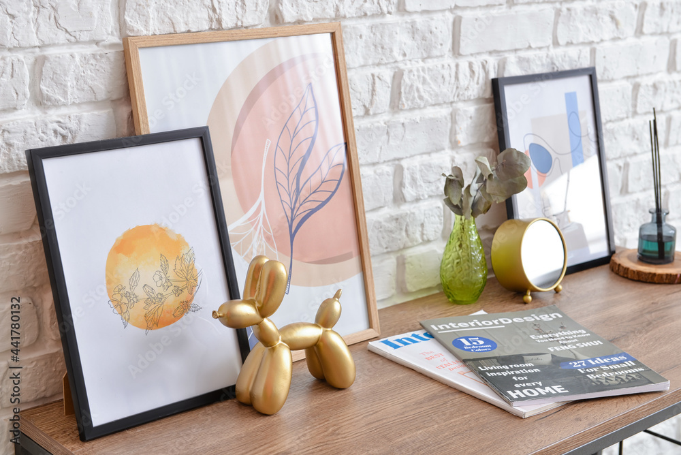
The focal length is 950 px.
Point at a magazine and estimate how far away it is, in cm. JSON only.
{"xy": [541, 357], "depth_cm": 111.9}
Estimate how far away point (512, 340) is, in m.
1.160
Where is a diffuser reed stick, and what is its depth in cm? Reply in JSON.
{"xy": [656, 181], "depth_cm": 144.1}
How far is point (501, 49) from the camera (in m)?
1.383
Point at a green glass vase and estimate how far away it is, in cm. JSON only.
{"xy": [464, 263], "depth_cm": 129.3}
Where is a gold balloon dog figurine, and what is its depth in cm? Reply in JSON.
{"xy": [280, 343], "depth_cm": 104.1}
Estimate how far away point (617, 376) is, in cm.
107.6
